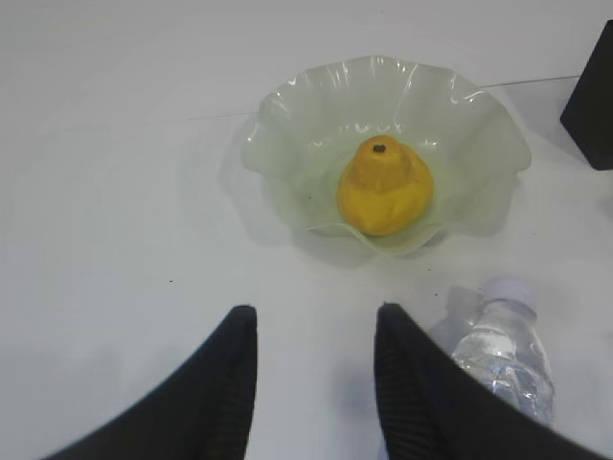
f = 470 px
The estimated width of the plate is 21 centimetres.
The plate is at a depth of 41 centimetres.
